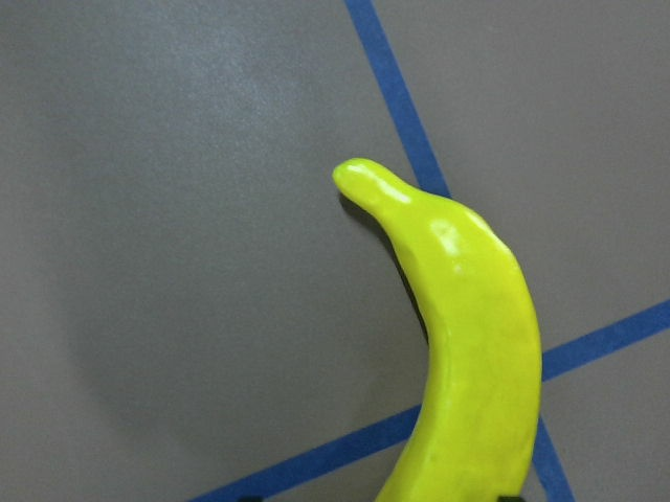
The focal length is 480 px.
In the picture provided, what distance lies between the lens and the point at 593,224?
18.5 centimetres

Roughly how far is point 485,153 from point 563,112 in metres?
0.04

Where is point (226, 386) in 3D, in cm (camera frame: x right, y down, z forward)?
(-4.0, 5.0, 17.6)

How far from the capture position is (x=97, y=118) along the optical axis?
18.3cm

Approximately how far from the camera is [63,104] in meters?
0.18

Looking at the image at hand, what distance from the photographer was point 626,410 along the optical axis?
18.0 cm

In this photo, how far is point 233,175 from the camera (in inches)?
7.19

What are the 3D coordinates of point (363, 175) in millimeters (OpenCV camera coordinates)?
(10, -27, 174)

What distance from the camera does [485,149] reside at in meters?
0.19

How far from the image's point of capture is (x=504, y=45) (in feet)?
0.62

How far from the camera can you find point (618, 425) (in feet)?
0.59

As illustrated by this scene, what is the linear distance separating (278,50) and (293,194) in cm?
5.7

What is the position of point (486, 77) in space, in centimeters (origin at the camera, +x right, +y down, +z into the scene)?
(5.9, -6.7, 18.8)

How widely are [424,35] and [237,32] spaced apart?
73 mm

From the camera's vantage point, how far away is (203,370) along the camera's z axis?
176 millimetres

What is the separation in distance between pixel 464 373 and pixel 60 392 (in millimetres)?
142

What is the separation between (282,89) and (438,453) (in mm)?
139

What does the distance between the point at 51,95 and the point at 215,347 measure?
0.374 ft
